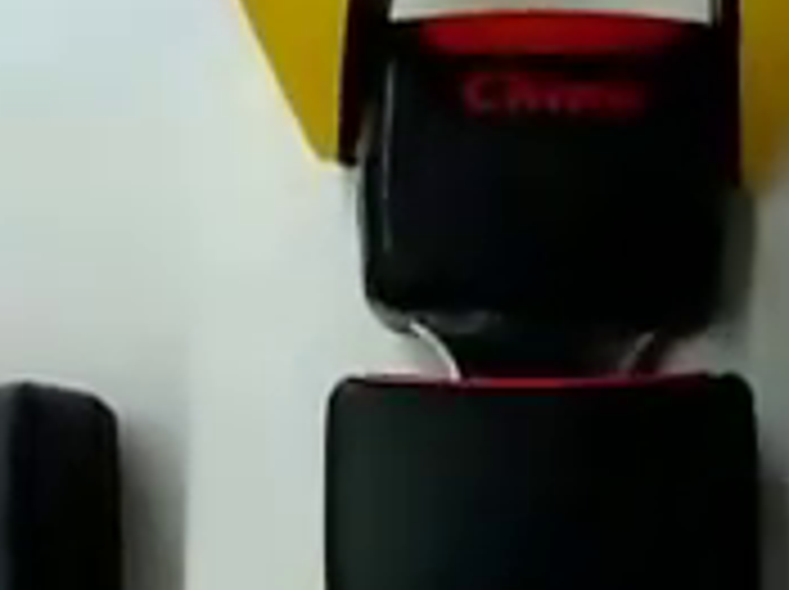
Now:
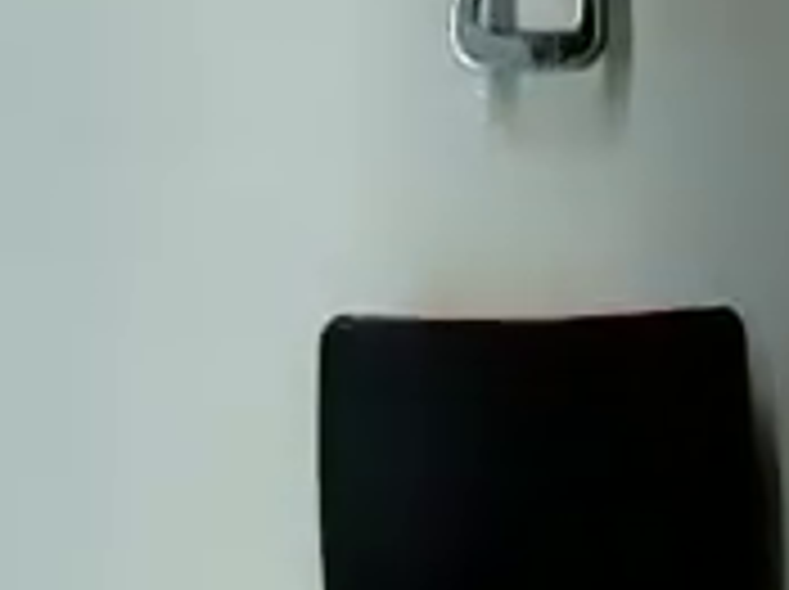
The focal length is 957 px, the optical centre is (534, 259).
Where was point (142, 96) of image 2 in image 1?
out of view
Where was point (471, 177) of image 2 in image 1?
[18, 248]
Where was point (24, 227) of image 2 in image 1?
out of view
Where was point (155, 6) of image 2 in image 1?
out of view
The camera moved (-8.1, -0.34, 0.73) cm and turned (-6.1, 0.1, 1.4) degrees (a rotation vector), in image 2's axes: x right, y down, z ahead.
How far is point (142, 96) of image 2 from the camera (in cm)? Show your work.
Same point in image 1: out of view, so can't triangulate
Depth by eye ≈ 14.5 cm
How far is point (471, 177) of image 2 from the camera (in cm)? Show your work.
Same point in image 1: (18, 248)
Lens distortion: too large to triangulate
Depth by eye ≈ 14.1 cm
